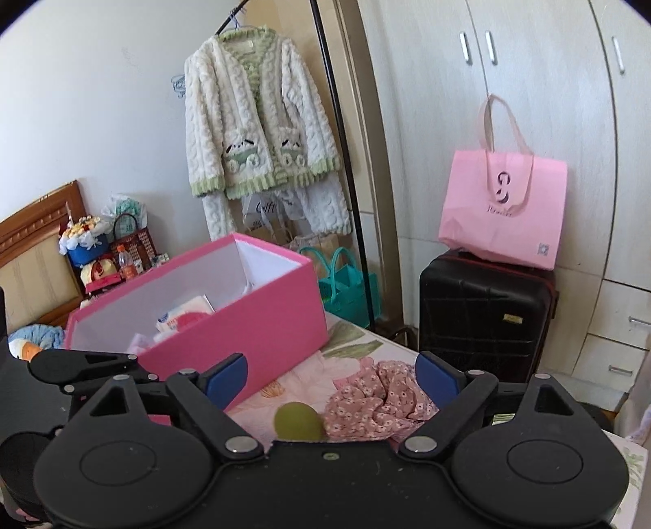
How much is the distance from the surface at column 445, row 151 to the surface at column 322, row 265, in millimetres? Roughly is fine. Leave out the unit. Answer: 657
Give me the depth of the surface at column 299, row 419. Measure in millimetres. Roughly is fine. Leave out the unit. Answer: 227
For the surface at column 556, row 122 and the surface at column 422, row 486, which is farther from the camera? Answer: surface at column 556, row 122
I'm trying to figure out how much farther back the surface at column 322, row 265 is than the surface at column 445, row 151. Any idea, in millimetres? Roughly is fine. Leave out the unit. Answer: 459
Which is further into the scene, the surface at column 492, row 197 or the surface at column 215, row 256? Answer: surface at column 492, row 197
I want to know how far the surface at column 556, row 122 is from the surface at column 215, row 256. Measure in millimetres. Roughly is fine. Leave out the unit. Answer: 810
